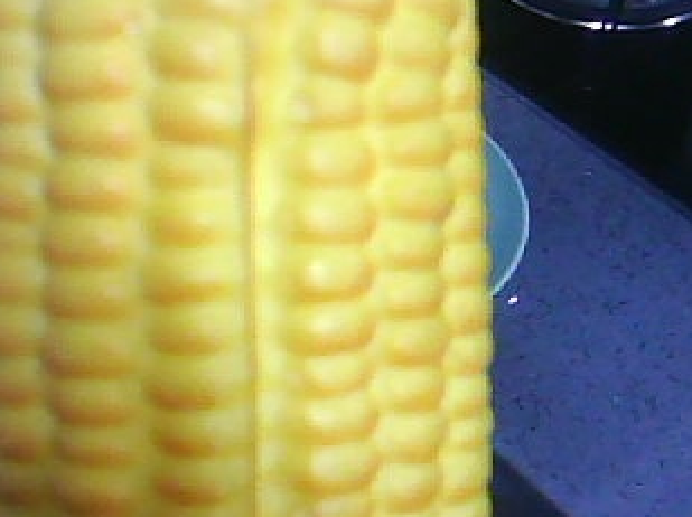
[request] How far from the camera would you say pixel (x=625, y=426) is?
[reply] 54.1 centimetres
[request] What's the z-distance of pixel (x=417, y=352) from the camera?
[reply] 9.3 centimetres
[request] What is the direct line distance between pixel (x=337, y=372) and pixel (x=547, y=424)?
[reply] 46.4 centimetres
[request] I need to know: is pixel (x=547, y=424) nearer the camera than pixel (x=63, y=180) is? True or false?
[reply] False
